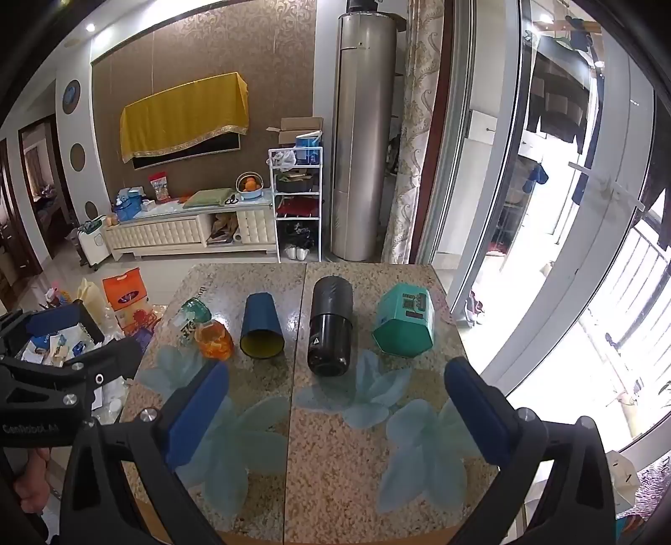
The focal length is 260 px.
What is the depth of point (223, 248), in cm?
178.0
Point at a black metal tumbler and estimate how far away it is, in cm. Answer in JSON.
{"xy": [329, 345], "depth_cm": 38.3}
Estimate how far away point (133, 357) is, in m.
0.108
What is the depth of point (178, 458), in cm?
6.2
